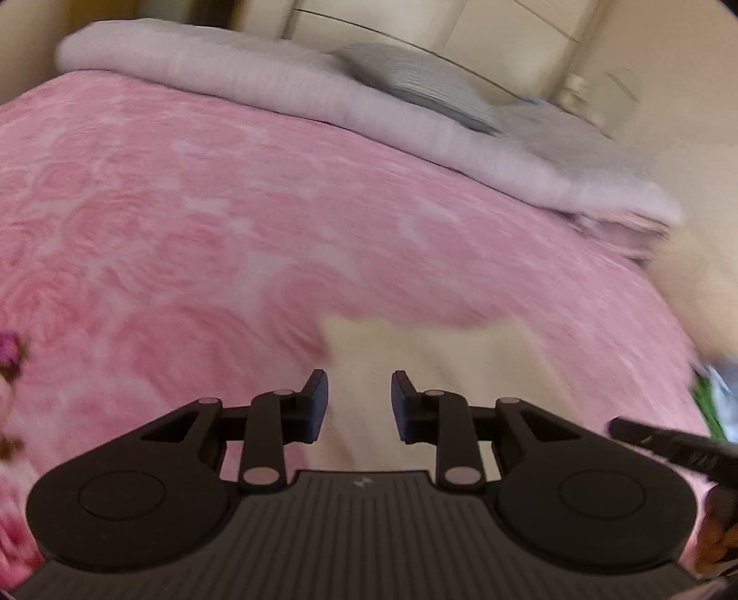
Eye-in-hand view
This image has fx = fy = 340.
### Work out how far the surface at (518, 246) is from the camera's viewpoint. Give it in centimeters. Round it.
58 centimeters

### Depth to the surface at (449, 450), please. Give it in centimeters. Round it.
7 centimeters

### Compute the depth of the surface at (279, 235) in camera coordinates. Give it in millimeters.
356 millimeters

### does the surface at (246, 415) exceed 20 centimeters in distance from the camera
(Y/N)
N

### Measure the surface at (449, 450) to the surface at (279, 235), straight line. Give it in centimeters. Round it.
32 centimeters

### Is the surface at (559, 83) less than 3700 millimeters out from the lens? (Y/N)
Y

